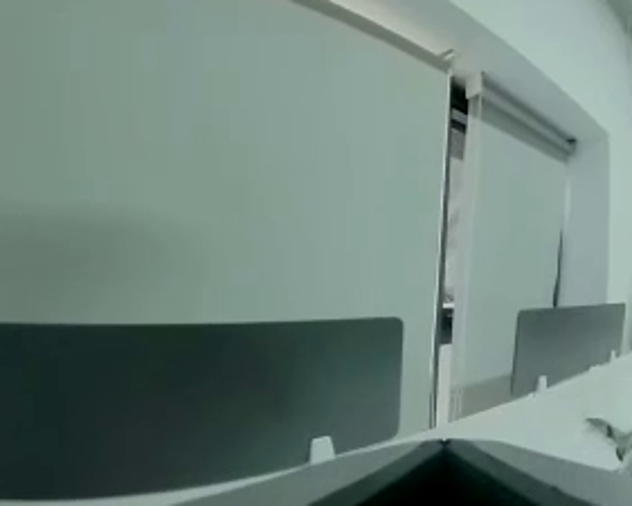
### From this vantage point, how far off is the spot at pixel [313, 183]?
Close to 0.734 m.

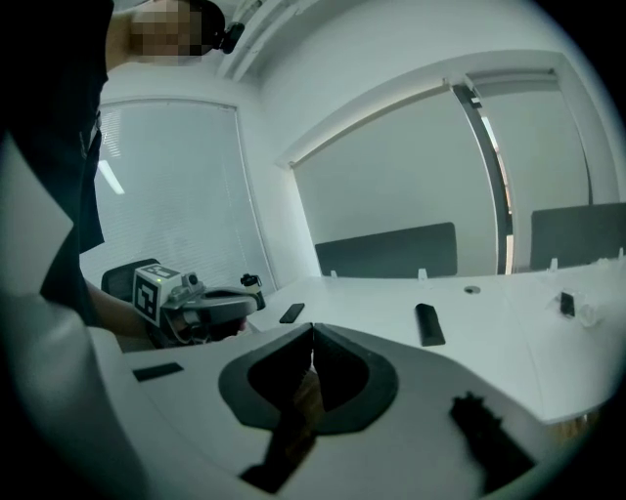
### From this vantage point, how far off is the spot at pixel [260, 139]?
Close to 1.023 m.

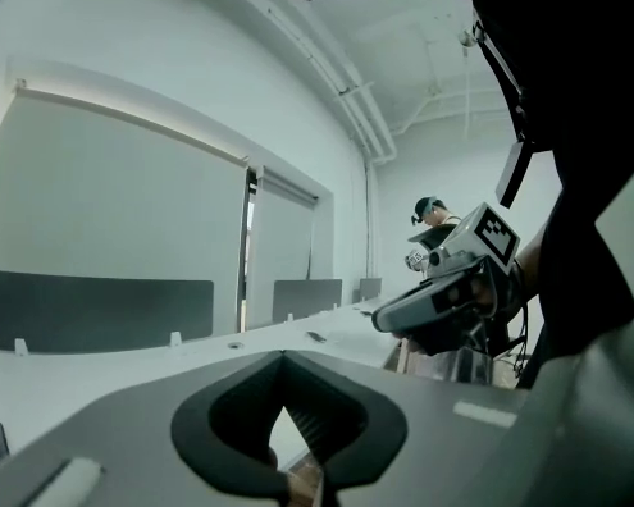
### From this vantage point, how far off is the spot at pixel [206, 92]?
Close to 0.749 m.

